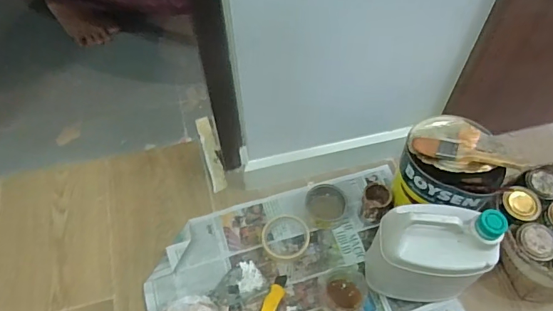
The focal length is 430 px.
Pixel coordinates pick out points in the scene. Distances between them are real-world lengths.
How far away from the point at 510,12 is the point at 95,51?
0.977m

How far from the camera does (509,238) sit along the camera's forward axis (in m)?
0.704

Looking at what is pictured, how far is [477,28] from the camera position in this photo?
2.226 feet

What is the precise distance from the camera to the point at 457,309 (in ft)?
2.400

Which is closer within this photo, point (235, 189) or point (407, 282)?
point (407, 282)

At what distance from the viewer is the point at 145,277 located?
78.1cm

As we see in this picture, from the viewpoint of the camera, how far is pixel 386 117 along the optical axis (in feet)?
2.687

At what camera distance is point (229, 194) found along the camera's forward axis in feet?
2.897

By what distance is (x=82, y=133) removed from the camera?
1002mm

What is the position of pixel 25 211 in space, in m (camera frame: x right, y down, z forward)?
(-0.479, 0.109, 0.861)

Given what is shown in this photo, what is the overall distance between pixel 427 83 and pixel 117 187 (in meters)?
0.636

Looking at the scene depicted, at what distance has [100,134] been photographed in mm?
1002

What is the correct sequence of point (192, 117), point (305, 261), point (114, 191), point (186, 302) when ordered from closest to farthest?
point (186, 302)
point (305, 261)
point (114, 191)
point (192, 117)

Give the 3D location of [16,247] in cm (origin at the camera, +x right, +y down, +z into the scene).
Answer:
(-47.3, 17.0, 81.7)

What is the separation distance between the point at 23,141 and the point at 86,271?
1.148 ft

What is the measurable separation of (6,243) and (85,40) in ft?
1.849

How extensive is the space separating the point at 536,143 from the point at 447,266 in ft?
1.768

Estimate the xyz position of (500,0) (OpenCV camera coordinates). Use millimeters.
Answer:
(341, -235, 637)

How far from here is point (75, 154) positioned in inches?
37.38

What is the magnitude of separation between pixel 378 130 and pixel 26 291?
703 mm

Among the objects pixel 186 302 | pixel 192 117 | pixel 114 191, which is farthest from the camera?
pixel 192 117

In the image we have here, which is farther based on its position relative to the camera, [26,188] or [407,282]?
[26,188]

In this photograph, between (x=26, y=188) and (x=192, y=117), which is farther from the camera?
(x=192, y=117)
